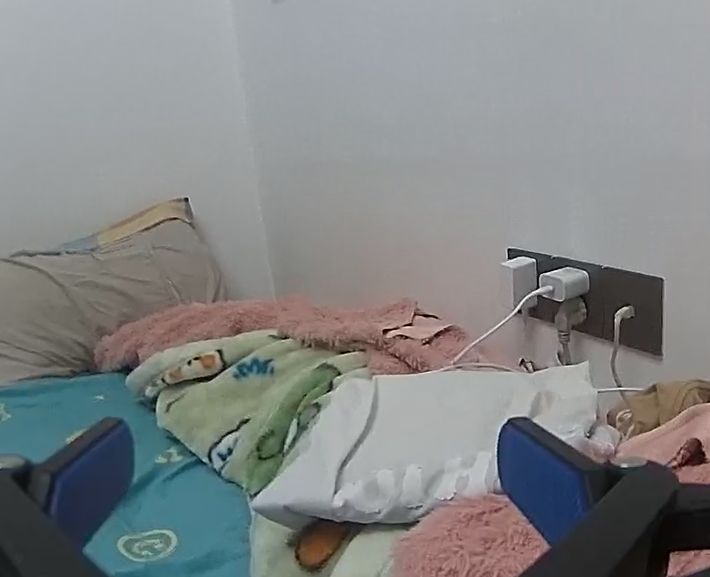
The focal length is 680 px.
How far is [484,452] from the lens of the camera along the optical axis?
452mm

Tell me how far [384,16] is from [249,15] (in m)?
0.62

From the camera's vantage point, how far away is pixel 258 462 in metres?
0.81

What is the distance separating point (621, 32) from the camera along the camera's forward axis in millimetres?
631

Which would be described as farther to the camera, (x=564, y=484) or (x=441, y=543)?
(x=441, y=543)

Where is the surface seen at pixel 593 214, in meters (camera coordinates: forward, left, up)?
(0.734, -0.269, 0.082)

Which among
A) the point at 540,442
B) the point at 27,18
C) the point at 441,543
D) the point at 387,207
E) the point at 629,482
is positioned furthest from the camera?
the point at 27,18

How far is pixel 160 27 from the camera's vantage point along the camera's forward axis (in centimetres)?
154.7

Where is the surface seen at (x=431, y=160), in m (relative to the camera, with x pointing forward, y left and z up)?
(1.001, -0.114, 0.190)

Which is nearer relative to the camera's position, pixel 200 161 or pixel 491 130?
pixel 491 130

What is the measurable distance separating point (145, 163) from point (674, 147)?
128.8 cm

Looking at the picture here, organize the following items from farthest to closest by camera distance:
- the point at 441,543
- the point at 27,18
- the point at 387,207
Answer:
the point at 27,18
the point at 387,207
the point at 441,543

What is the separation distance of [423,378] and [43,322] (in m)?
0.97

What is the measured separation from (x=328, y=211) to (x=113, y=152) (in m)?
0.58

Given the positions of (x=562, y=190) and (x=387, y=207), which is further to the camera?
(x=387, y=207)

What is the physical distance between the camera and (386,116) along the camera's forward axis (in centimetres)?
108.7

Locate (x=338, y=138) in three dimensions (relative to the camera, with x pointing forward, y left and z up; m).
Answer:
(1.257, 0.030, 0.281)

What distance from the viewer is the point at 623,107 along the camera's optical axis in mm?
657

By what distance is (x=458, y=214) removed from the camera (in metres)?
0.97

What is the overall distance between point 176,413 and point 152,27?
1028mm

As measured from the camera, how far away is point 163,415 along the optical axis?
99.6 centimetres

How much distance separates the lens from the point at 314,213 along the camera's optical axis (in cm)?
143.1

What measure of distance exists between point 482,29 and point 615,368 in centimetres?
45.4
